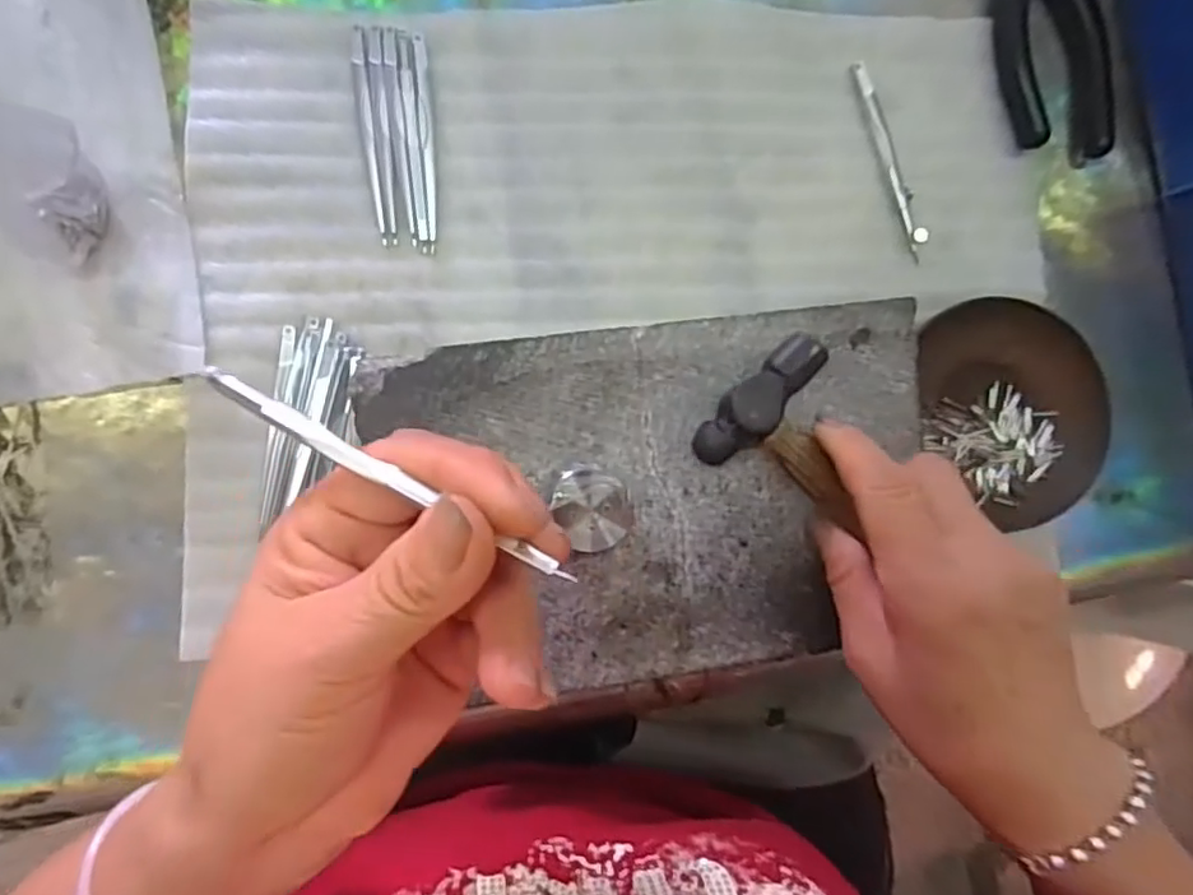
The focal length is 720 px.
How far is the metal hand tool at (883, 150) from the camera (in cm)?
37.4
